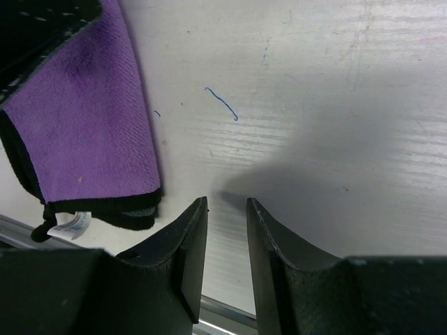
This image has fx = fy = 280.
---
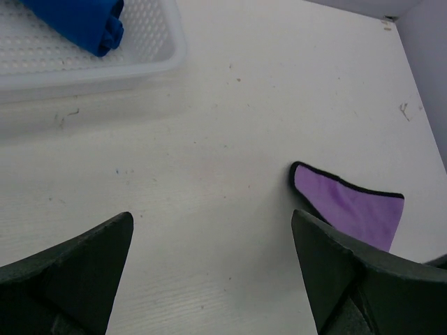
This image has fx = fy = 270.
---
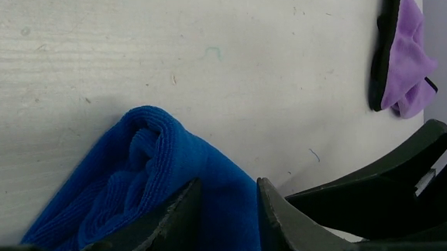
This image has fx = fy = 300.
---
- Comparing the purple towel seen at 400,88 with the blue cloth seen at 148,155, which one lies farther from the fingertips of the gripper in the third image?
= purple towel
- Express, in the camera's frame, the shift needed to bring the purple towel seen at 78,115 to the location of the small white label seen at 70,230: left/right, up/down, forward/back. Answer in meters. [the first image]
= left by 0.013, down by 0.077, forward by 0.013
